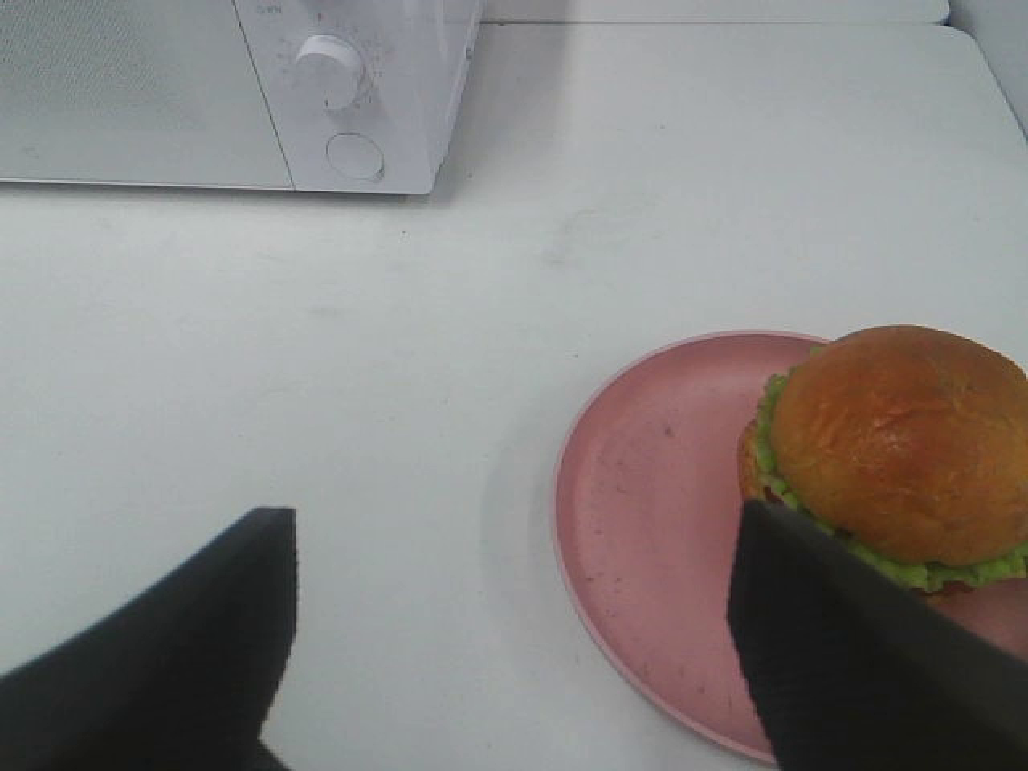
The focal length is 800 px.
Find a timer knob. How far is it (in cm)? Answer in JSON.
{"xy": [330, 65], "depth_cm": 44.0}
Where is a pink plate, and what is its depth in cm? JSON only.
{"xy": [648, 482], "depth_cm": 39.5}
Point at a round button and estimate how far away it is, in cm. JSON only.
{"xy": [355, 156], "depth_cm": 50.6}
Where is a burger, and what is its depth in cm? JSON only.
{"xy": [890, 437], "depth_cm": 29.1}
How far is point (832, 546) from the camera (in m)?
0.102
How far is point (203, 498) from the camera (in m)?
0.408
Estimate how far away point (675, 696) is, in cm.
33.2
